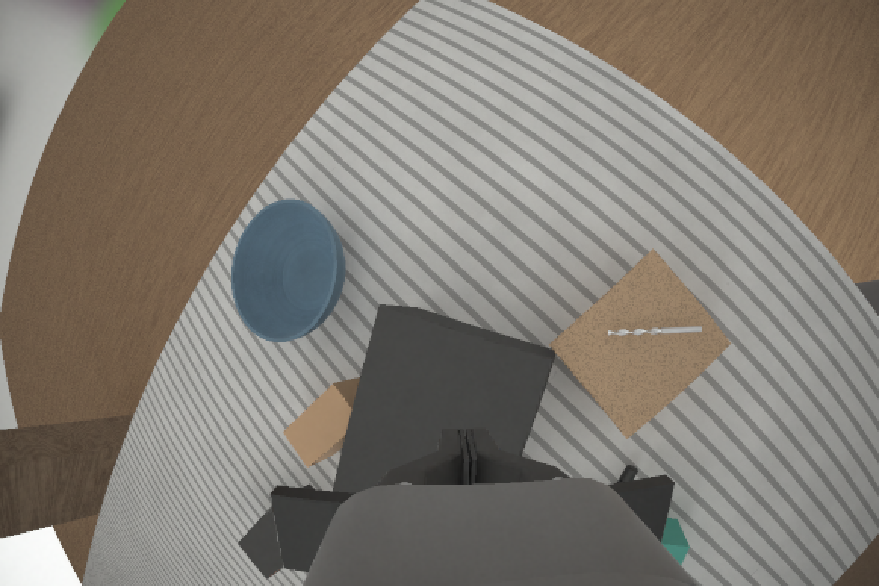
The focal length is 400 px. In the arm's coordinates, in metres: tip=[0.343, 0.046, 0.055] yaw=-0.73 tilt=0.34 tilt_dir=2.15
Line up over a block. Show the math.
Block: at (324, 423)
Where the gripper would land: (501, 407)
Gap right in the image ≈ -0.135 m
Gap up in the image ≈ -0.029 m
Image right, in the arm's axes = (cos(yaw), sin(yaw)) = (cos(-0.73), sin(-0.73)) = (0.745, -0.667)
Image up, in the arm's axes = (-sin(yaw), cos(yaw)) = (0.667, 0.745)
Move = gap right × image right + gap up × image up = -0.135 × (0.745, -0.667) + (-0.029) × (0.667, 0.745) = (-0.120, 0.068) m
New position = tip + move = (0.343, 0.046) + (-0.120, 0.068) = (0.223, 0.114) m
Distance to move = √((-0.120)² + 0.068²) = 0.138 m
Lined up to begin with (within 0.02 m)? 0.138 ≥ 0.02, so no
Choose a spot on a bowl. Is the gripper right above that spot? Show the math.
Bowl: at (288, 271)
Where the gripper would land: (501, 407)
Gap right in the image ≈ -0.200 m
Gap up in the image ≈ 0.089 m
Image right, in the arm's axes = (cos(yaw), sin(yaw)) = (cos(-0.73), sin(-0.73)) = (0.745, -0.667)
Image up, in the arm's axes = (-sin(yaw), cos(yaw)) = (0.667, 0.745)
Move = gap right × image right + gap up × image up = -0.200 × (0.745, -0.667) + 0.089 × (0.667, 0.745) = (-0.090, 0.200) m
New position = tip + move = (0.343, 0.046) + (-0.090, 0.200) = (0.253, 0.246) m
Distance to move = √((-0.090)² + 0.200²) = 0.219 m
Lined up (within 0.02 m)? 0.219 ≥ 0.02, so no
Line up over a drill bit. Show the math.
Drill bit: at (658, 330)
Where the gripper would land: (501, 407)
Gap right in the image ≈ 0.089 m
Gap up in the image ≈ 0.041 m
Image right, in the arm's axes = (cos(yaw), sin(yaw)) = (cos(-0.73), sin(-0.73)) = (0.745, -0.667)
Image up, in the arm's axes = (-sin(yaw), cos(yaw)) = (0.667, 0.745)
Move = gap right × image right + gap up × image up = 0.089 × (0.745, -0.667) + 0.041 × (0.667, 0.745) = (0.094, -0.029) m
New position = tip + move = (0.343, 0.046) + (0.094, -0.029) = (0.437, 0.017) m
Distance to move = √(0.094² + (-0.029)²) = 0.098 m
Lined up to begin with (within 0.02 m)? 0.098 ≥ 0.02, so no
